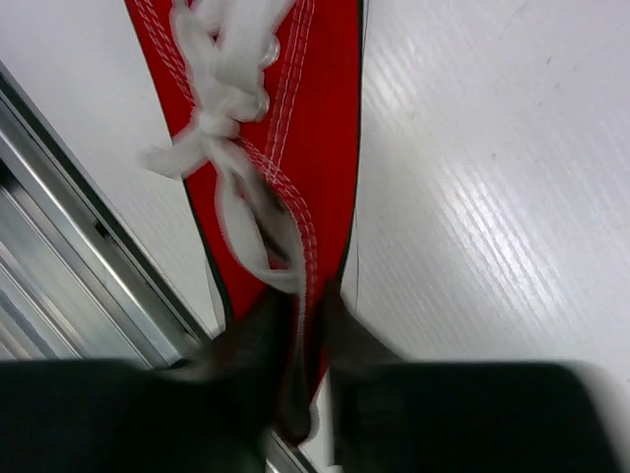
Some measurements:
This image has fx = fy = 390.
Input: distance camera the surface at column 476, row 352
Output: The camera is 178mm from the surface at column 476, row 352.
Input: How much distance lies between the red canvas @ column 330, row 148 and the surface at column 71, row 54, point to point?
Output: Roughly 138mm.
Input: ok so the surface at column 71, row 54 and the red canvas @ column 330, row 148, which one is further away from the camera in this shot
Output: I think the surface at column 71, row 54.
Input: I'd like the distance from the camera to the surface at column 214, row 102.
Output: It's roughly 103mm from the lens.
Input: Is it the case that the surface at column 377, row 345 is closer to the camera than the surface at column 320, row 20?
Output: yes
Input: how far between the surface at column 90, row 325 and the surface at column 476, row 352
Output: Roughly 193mm in a straight line.
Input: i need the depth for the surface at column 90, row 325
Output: About 201mm.
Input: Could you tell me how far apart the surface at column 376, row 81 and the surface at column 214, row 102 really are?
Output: The distance is about 80mm.
